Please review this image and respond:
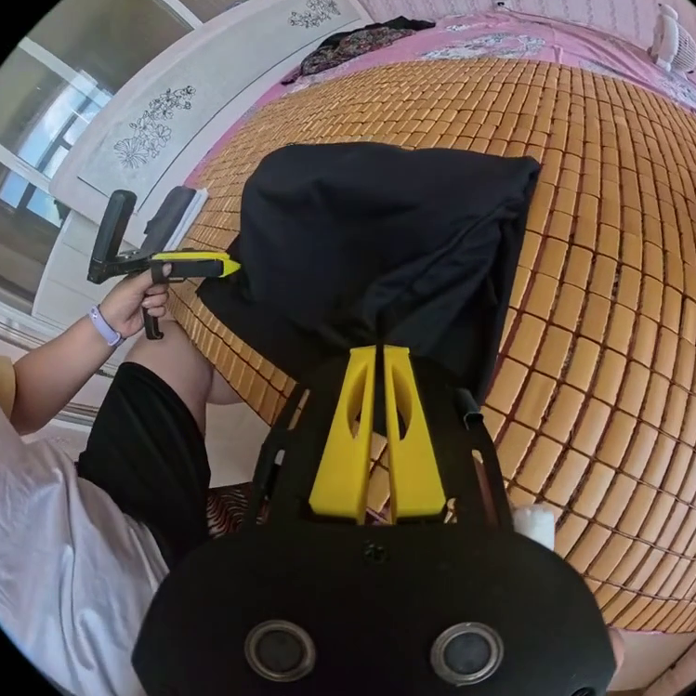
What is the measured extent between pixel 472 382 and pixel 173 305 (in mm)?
529

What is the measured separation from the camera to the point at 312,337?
0.24m

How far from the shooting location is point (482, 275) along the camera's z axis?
7.01 inches

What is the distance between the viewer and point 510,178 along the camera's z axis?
0.564ft

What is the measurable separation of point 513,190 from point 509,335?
0.13 meters

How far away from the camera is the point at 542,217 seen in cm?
17.3

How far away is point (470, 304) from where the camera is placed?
0.18 m

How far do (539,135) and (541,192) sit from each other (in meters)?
0.12

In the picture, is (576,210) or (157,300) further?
(157,300)

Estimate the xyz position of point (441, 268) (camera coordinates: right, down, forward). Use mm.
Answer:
(69, -60, 181)

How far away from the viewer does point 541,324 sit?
15.6 cm

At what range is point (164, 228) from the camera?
0.54m

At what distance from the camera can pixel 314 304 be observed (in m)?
0.24

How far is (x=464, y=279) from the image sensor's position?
0.590 feet

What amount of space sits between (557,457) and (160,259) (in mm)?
453

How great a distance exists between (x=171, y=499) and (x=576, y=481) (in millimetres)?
392

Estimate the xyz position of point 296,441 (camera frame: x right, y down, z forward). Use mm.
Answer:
(-16, 28, 74)

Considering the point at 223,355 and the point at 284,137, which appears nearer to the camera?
the point at 223,355

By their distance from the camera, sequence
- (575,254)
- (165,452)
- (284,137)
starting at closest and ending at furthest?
1. (575,254)
2. (165,452)
3. (284,137)

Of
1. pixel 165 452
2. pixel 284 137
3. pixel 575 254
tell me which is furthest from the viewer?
pixel 284 137

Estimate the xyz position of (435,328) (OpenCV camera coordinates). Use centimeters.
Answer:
(6.2, -1.4, 17.9)

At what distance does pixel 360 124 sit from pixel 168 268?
0.37 meters

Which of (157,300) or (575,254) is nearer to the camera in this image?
(575,254)
